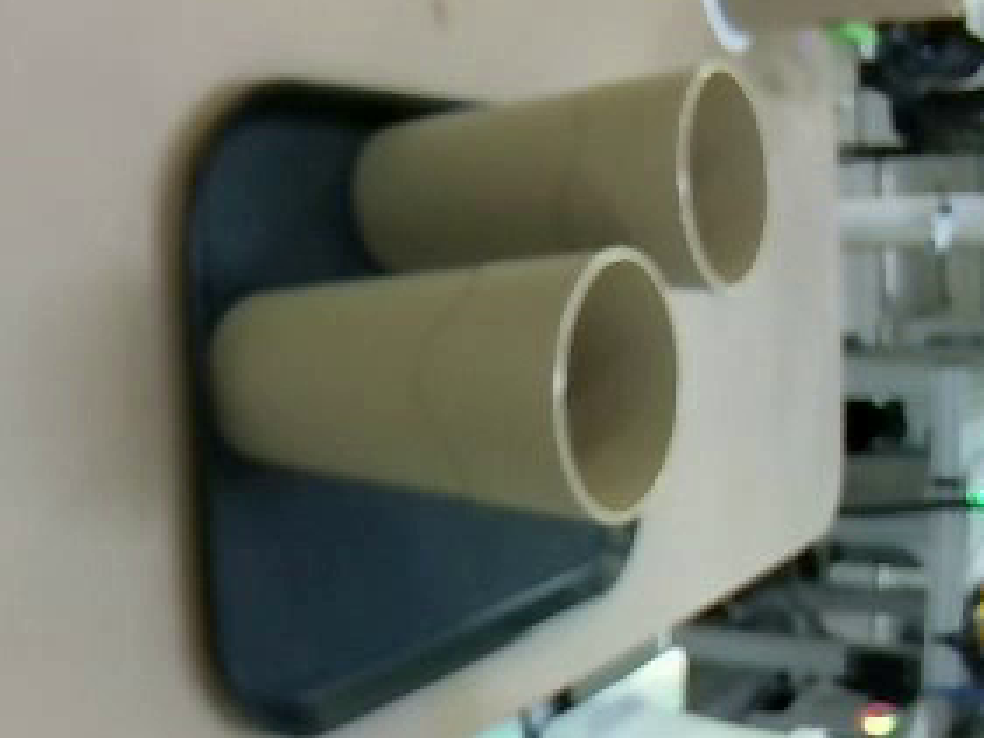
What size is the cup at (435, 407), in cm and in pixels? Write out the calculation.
Real span ≈ 16.3 cm
Opposite edges: (224, 433), (672, 379)
Apparent span = √((672 - 224)² + (433 - 379)²) = 451 px
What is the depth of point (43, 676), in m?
0.420
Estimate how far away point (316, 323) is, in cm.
43.9
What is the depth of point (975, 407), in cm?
241.4
